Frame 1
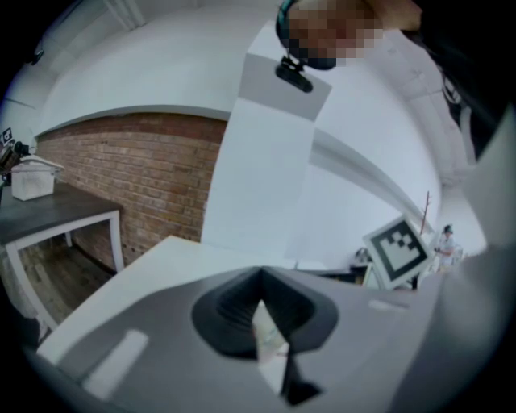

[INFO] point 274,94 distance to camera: 43.5 centimeters
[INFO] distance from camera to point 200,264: 38.8 centimeters
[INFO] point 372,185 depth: 84.4 centimeters
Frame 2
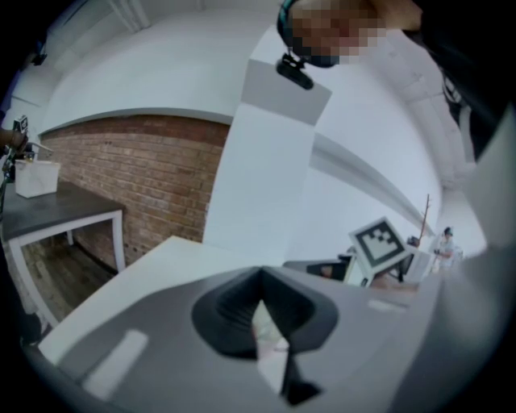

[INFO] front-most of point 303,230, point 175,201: point 175,201
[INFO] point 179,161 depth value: 65.3 centimeters
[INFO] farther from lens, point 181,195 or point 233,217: point 181,195
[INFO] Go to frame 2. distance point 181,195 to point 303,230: 81.5 centimeters
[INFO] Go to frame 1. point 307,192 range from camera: 75.4 centimeters
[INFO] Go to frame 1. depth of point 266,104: 47.7 centimeters
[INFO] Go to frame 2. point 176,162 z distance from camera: 65.1 centimeters
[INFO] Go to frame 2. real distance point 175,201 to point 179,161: 24.8 centimeters
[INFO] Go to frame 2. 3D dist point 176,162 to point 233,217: 52.2 centimeters
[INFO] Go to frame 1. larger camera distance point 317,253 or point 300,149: point 317,253
